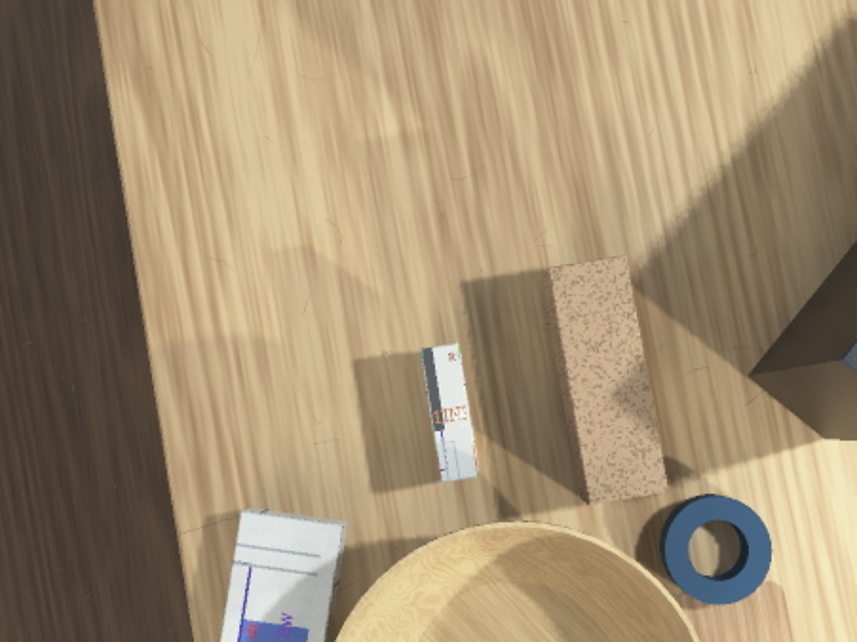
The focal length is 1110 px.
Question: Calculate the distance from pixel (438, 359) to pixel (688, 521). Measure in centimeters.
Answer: 16cm

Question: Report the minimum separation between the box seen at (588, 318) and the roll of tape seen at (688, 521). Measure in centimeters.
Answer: 2cm

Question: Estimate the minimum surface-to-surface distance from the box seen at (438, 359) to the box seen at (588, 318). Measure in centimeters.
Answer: 5cm

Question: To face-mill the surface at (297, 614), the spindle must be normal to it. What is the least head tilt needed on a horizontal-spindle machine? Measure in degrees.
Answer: 90°

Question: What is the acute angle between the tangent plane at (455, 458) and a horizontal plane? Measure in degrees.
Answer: 0°

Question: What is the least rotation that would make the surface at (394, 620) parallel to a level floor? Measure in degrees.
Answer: 50°

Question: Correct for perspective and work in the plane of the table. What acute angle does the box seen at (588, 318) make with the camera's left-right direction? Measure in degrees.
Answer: 81°

